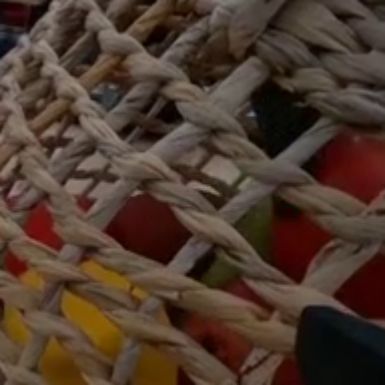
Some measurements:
the spot at pixel 179,145 camera range ... 6.3 inches
depth of the spot at pixel 155,101 ... 6.8 inches
the spot at pixel 231,101 z-depth ... 6.3 inches
